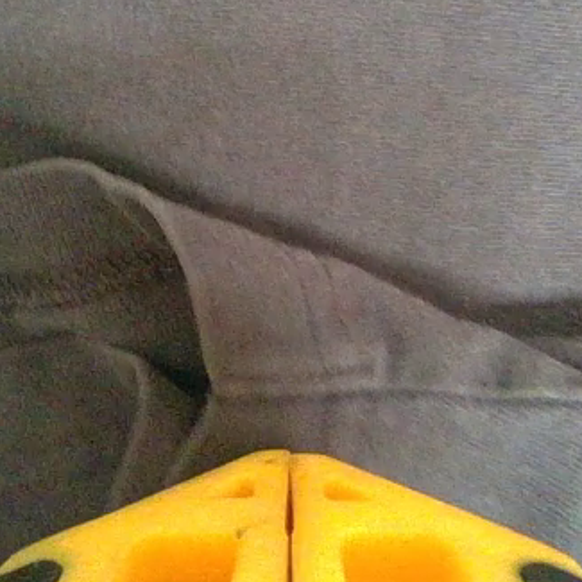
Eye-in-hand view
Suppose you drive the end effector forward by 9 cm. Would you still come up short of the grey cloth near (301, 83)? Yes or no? no
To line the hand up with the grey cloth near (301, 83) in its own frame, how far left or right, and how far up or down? right by 0.2 cm, then up by 4.1 cm
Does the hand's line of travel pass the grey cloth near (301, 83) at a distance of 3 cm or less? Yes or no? no
